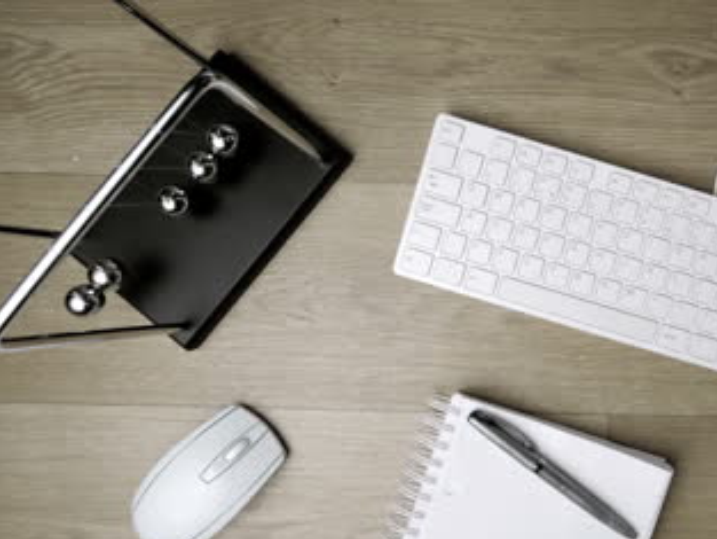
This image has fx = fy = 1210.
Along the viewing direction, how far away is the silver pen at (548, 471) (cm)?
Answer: 82.5 cm, roughly.
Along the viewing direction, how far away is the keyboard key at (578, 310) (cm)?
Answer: 81.8 cm, roughly.
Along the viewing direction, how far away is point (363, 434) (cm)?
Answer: 85.5 cm, roughly.
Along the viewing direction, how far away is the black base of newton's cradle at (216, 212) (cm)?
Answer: 83.9 cm, roughly.
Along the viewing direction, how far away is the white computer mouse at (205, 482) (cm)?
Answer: 82.1 cm, roughly.
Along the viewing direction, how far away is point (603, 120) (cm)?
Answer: 84.4 cm, roughly.
